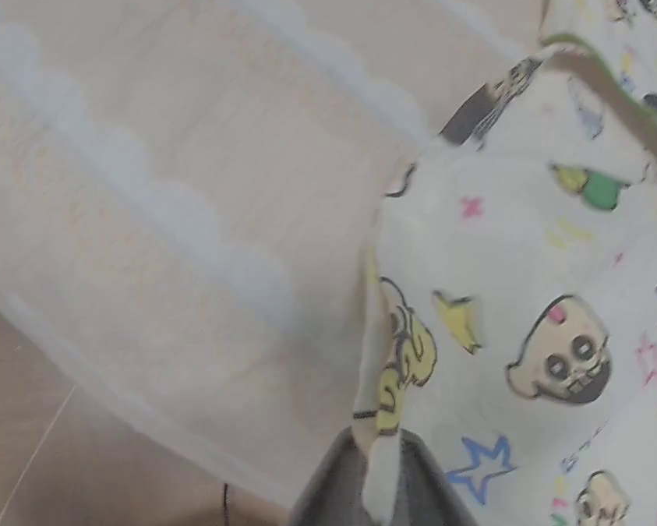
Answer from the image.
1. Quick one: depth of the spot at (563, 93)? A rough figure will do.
around 6 inches
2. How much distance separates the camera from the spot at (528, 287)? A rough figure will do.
around 5 inches
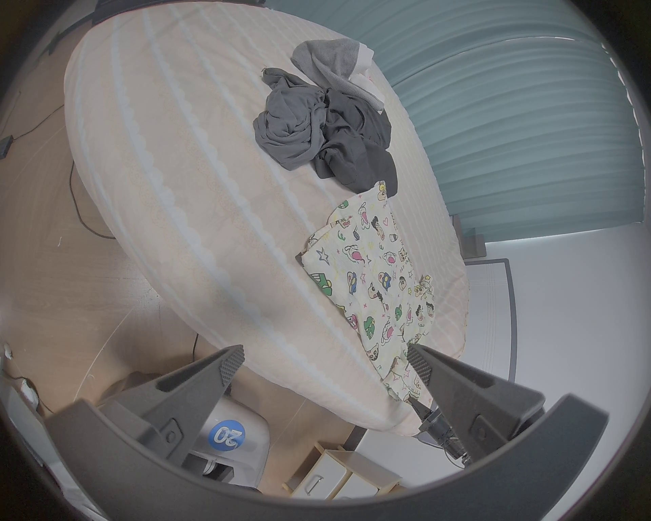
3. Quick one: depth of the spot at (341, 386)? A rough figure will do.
around 12 inches
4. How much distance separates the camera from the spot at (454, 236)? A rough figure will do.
around 44 inches
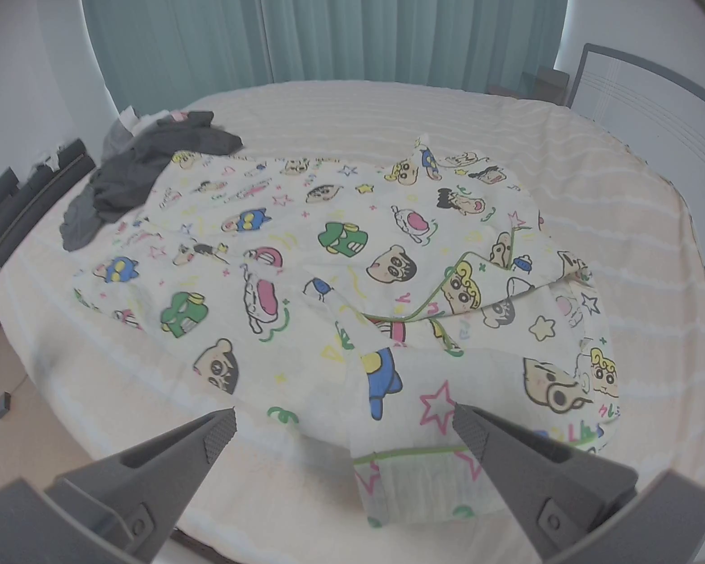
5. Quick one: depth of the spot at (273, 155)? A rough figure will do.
around 14 inches
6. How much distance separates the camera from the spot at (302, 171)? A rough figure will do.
around 12 inches
